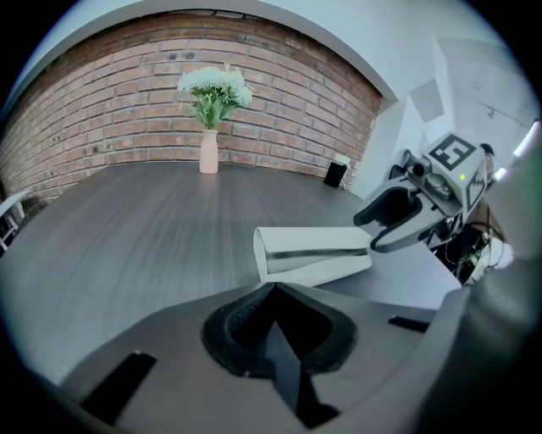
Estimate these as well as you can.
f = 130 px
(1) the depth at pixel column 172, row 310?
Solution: Around 48 millimeters.
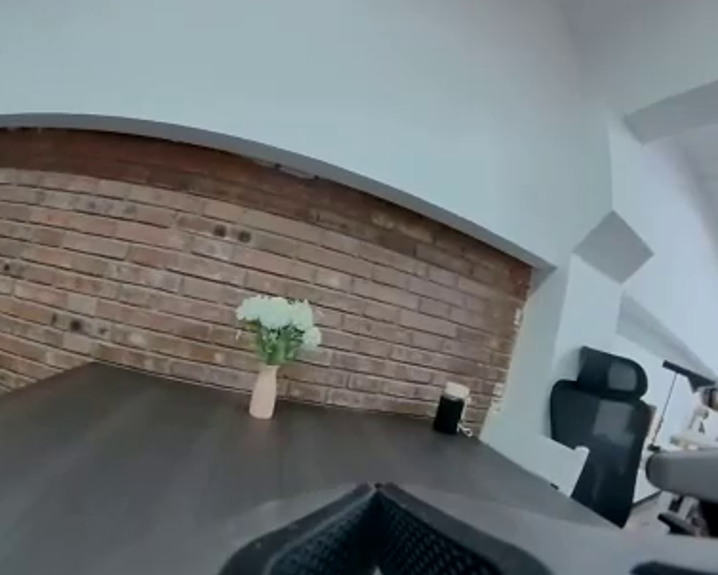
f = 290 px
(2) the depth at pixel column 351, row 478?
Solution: Around 439 millimeters.
